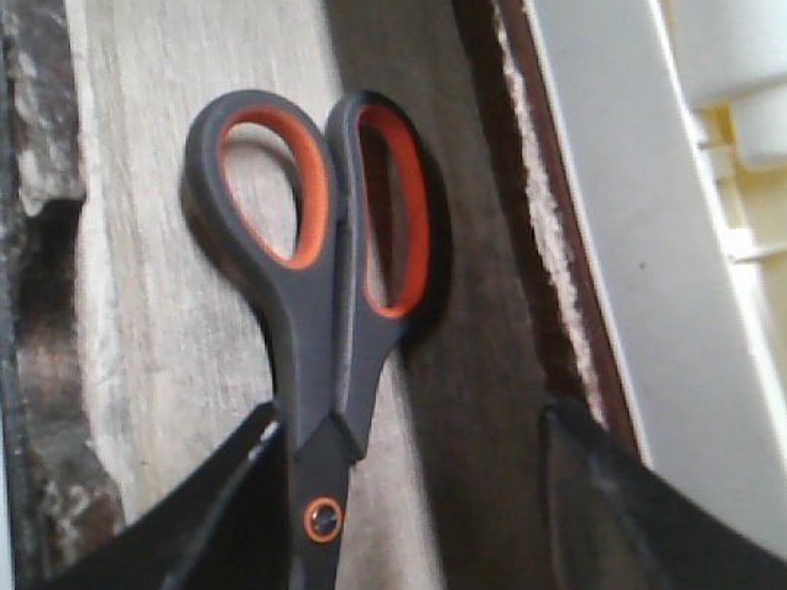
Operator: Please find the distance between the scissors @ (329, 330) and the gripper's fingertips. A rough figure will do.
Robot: 8 centimeters
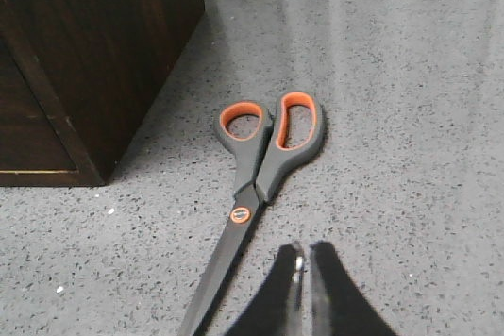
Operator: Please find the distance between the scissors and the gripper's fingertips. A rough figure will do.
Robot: 19 centimeters
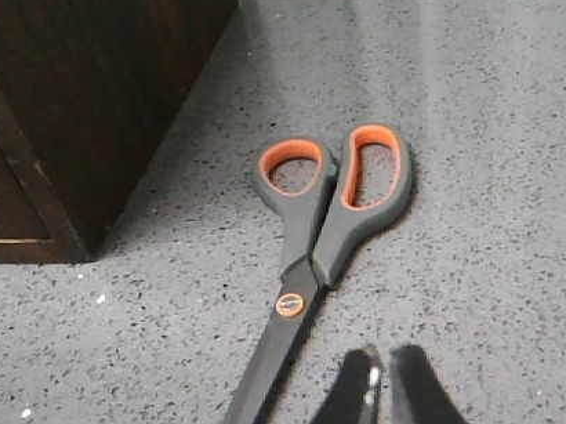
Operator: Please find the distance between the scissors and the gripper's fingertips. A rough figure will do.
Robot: 19 centimeters
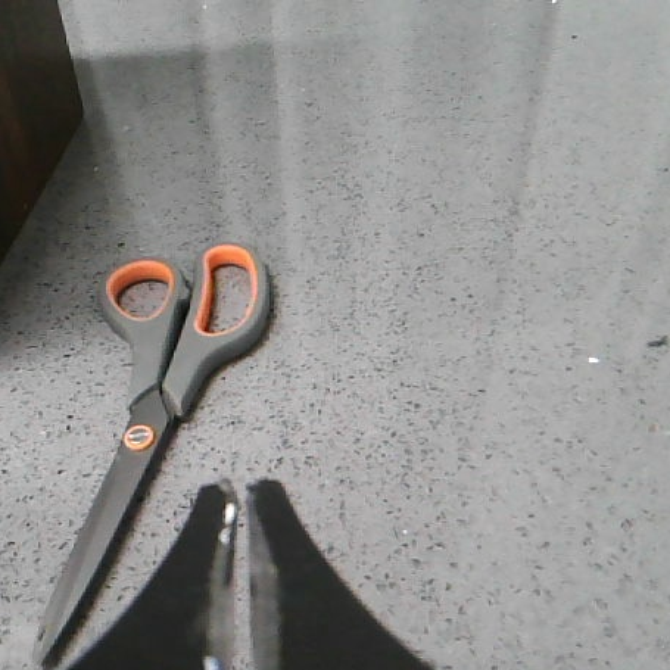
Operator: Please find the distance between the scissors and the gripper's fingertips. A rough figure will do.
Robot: 18 centimeters
